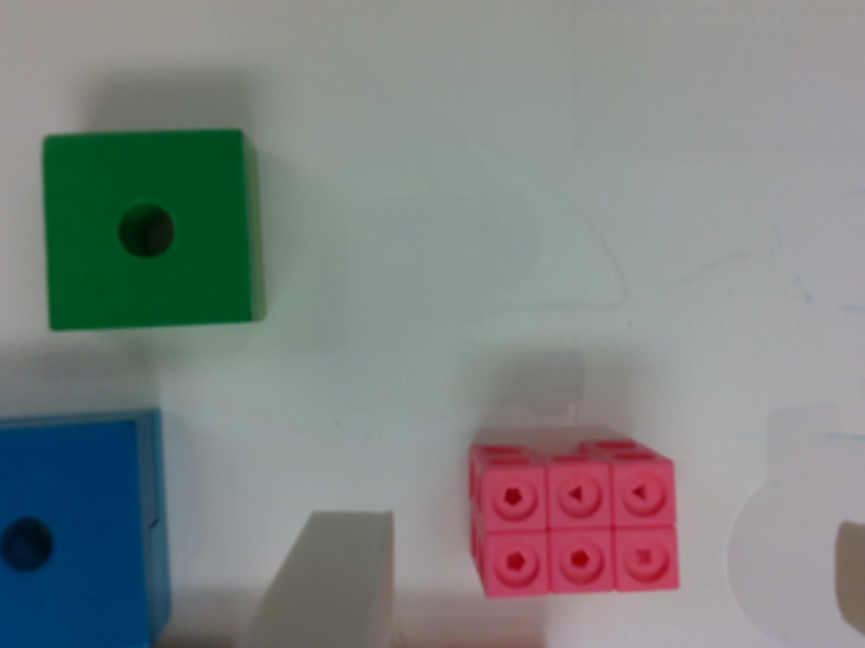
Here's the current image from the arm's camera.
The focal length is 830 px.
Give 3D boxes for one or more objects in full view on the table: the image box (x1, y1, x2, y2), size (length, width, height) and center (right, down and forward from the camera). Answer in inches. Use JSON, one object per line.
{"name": "pink plastic cube block", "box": [473, 451, 546, 532], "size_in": [0.8, 0.8, 1.5], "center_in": [0.9, 2.0, 10.6]}
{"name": "green block with hole", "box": [43, 130, 262, 329], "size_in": [2.4, 2.3, 1.1], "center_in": [-3.4, -1.1, 10.5]}

